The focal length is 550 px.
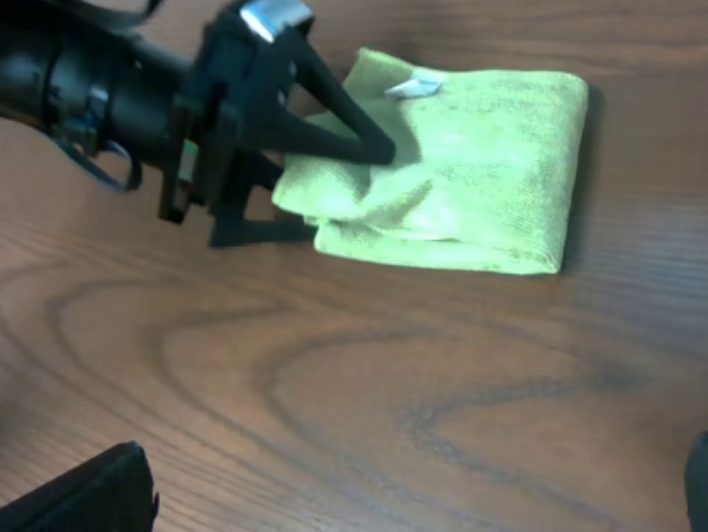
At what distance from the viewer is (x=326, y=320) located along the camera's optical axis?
0.316 meters

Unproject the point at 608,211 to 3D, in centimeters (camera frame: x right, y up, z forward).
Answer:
(13.1, 2.8, 27.3)

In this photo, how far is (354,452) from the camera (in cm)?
27.2

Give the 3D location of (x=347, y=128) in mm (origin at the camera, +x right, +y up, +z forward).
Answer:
(-3, 70, 285)

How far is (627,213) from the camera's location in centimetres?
26.8

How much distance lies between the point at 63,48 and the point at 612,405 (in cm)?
28.3

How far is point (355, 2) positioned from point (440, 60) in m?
0.118

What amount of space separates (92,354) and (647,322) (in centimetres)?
34.4

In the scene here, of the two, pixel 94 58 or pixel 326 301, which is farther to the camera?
pixel 326 301

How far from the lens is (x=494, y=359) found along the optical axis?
26.2cm

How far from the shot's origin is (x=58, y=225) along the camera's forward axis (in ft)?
1.561

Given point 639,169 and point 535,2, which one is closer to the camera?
point 639,169

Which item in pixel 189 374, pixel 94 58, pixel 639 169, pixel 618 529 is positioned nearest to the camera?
pixel 618 529

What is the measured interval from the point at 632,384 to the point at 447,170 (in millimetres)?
131

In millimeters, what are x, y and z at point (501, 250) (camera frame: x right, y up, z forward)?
(72, 7, 263)

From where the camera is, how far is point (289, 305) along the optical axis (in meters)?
0.333

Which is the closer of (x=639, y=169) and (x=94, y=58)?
(x=94, y=58)

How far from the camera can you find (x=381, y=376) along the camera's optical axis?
285 millimetres

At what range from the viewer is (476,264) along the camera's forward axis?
0.901 ft

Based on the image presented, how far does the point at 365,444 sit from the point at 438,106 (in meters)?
0.182

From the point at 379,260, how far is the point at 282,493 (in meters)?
0.133

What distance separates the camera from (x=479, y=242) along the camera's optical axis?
0.866ft

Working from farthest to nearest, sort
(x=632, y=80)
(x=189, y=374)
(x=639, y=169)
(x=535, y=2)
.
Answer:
1. (x=535, y=2)
2. (x=189, y=374)
3. (x=632, y=80)
4. (x=639, y=169)
